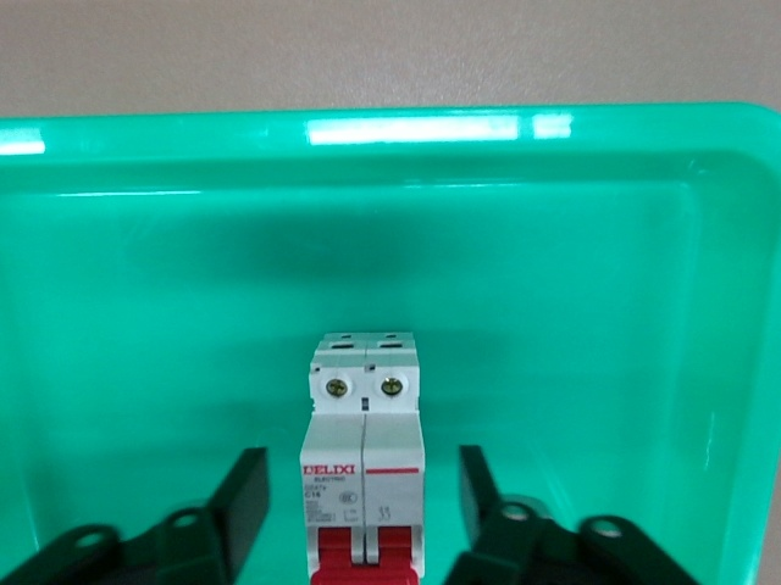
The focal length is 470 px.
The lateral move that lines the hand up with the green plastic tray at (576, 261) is eight centimetres to the right.
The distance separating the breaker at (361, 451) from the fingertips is three centimetres.
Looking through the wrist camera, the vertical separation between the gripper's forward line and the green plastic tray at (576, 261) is seven centimetres up.
